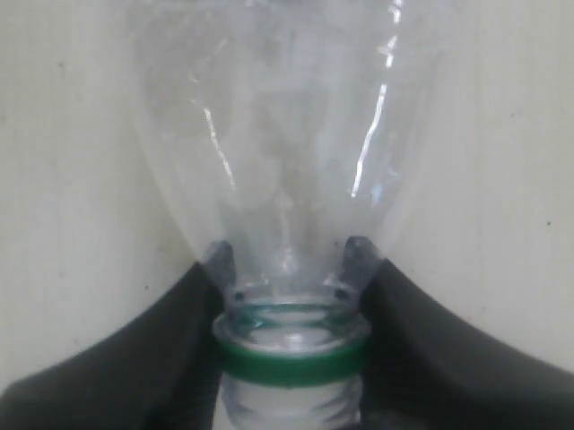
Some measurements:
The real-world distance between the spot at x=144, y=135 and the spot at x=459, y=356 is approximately 10.1 cm.
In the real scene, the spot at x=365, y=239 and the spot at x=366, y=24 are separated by 6.1 cm, point to point.
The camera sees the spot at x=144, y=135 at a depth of 13.0 cm.
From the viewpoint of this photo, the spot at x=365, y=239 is 12.9 cm away.
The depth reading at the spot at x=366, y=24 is 12.6 cm.
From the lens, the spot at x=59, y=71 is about 13.1 cm away.
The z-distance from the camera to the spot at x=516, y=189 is 12.7 cm.
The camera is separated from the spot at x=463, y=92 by 12.7 cm.
